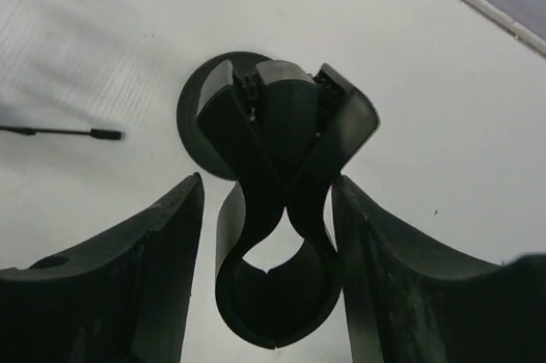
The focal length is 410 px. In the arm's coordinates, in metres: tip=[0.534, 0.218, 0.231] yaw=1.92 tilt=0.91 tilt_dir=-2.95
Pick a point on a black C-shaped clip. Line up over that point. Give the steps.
Black C-shaped clip: at (284, 127)
Spot straight below the gripper: (267, 183)
Error right in the picture: about 0.002 m
Error up in the picture: about 0.021 m
Picture right, in the arm's axes = (cos(yaw), sin(yaw)) = (cos(1.92), sin(1.92)) = (-0.342, 0.940)
Picture up, in the arm's axes = (-sin(yaw), cos(yaw)) = (-0.940, -0.342)
Move = error right * picture right + error up * picture up = 0.002 * (-0.342, 0.940) + 0.021 * (-0.940, -0.342) = (-0.020, -0.005) m
New position = tip + move = (0.534, 0.218) + (-0.020, -0.005) = (0.514, 0.213) m
Distance to move = sqrt((-0.020)^2 + (-0.005)^2) = 0.021 m
Lined up before the move (within 0.02 m)? 0.021 >= 0.02, so no
